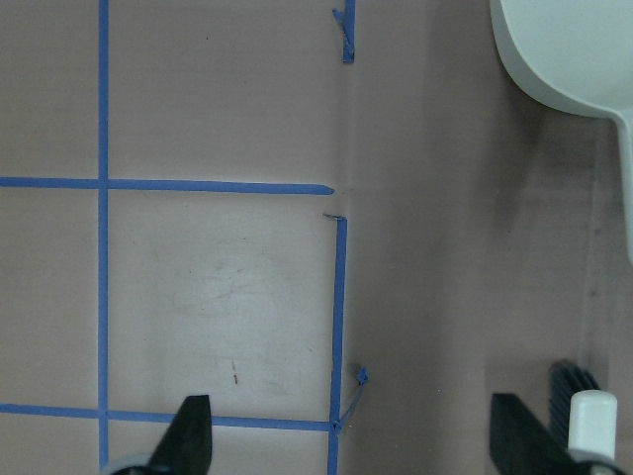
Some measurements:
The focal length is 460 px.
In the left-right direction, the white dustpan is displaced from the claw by 0.22 m right.
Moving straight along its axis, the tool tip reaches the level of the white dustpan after 0.29 m.
